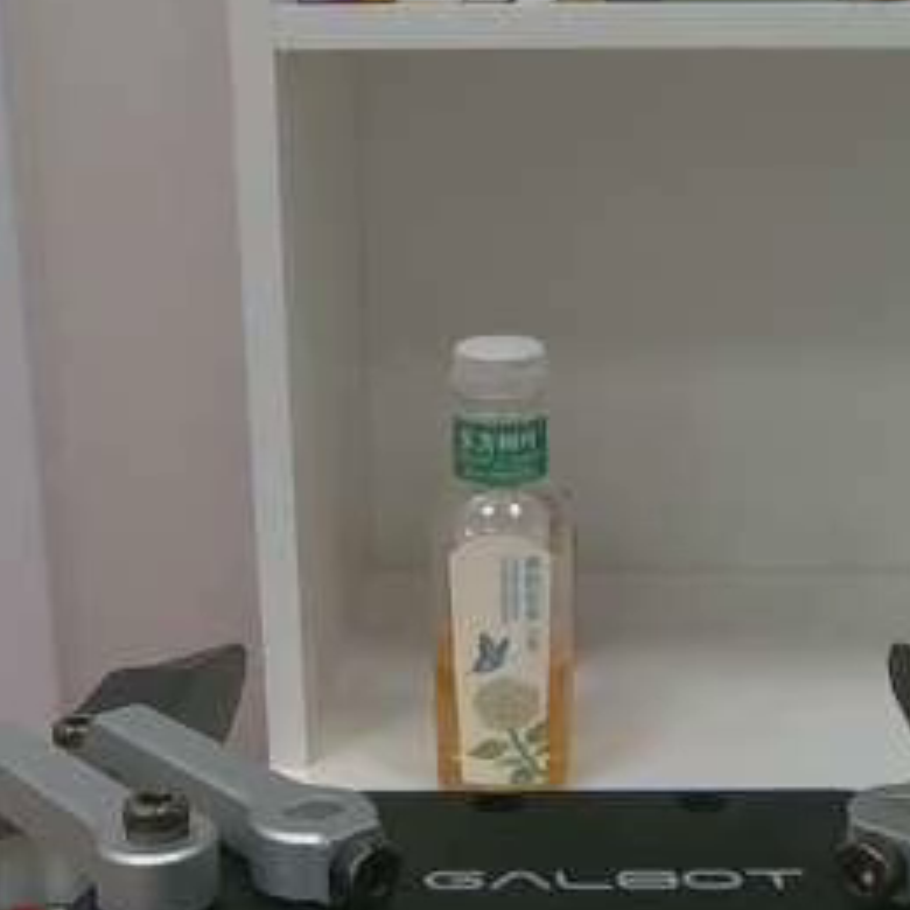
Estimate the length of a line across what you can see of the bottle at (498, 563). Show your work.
True size: about 5.7 cm
Edges: (439, 563), (572, 563)
Apparent size = 572 - 439 = 133 px
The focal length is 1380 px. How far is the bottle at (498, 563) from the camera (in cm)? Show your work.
Depth = focal length * true size / apparent size = 1380 * 5.7 / 133 = 59.1 cm
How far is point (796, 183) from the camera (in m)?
0.803
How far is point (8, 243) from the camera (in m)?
0.832
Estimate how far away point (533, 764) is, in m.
0.604
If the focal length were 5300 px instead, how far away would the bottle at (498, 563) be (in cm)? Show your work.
Depth = focal length * true size / apparent size = 5300 * 5.7 / 133 = 227.1 cm
